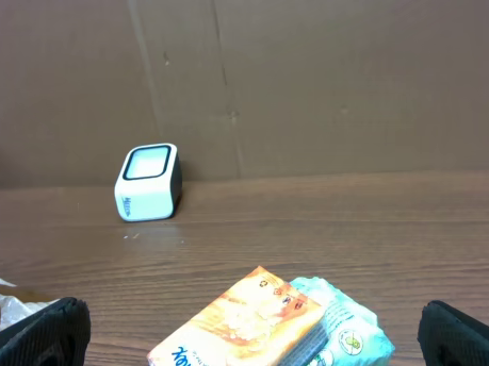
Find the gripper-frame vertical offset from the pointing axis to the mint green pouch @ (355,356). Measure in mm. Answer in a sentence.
Nudge it 72 millimeters down.

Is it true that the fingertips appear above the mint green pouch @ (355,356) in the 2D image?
Yes.

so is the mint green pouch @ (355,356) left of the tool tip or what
no

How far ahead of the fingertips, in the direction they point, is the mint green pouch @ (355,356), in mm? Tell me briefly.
Approximately 47 millimeters.

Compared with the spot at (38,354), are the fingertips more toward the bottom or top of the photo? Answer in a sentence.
The fingertips are nearer the top of the photo than the spot at (38,354).

